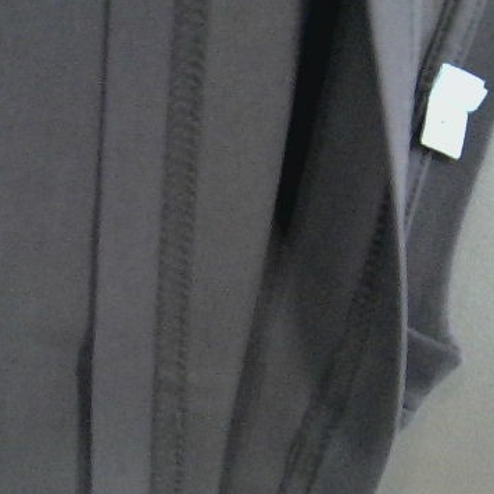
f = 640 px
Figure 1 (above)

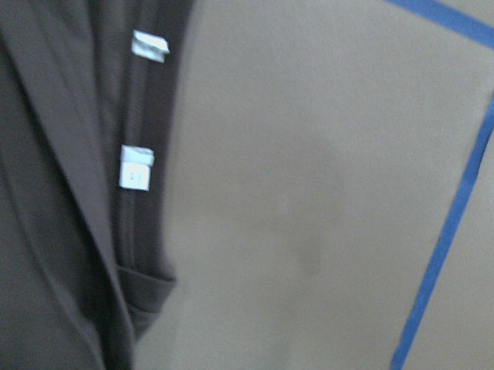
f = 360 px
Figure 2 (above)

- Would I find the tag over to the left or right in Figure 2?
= left
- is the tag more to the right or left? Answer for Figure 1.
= right
